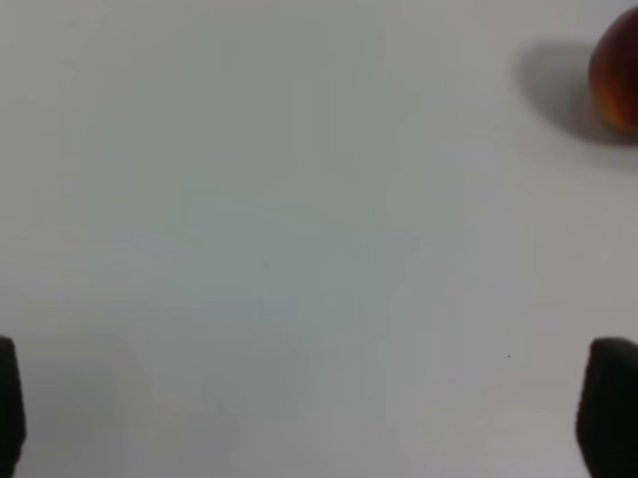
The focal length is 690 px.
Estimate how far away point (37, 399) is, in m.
0.337
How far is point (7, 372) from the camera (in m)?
0.117
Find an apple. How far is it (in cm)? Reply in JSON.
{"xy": [618, 82], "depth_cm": 39.2}
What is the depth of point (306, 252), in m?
0.380
